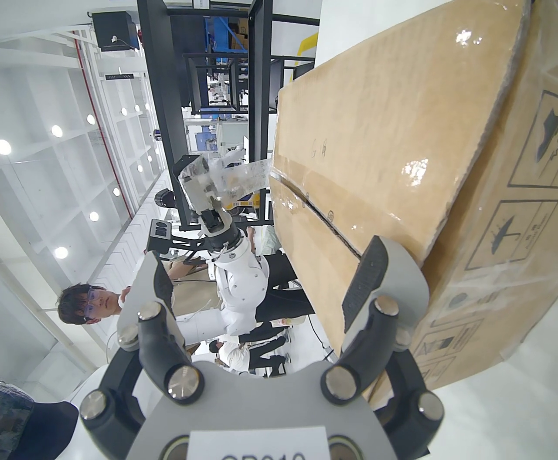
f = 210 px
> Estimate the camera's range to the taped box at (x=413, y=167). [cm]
9.4 cm
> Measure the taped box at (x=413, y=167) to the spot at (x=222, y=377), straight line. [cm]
11.1 cm
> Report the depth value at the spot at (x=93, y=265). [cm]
419.6 cm
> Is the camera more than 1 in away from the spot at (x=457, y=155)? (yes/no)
Yes
